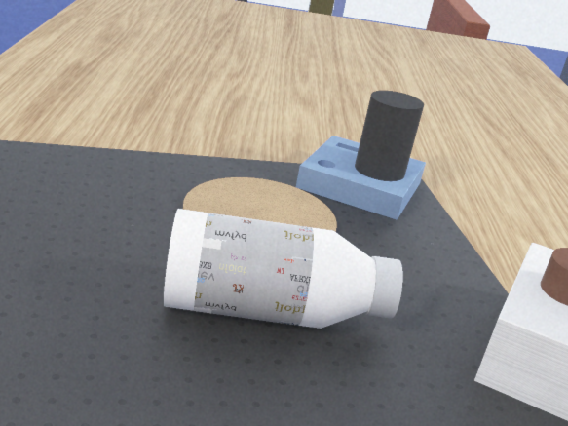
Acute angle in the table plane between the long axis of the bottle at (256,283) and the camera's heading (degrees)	85
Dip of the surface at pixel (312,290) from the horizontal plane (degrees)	73
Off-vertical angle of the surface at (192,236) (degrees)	59
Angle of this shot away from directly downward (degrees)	63
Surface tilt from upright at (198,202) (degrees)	90
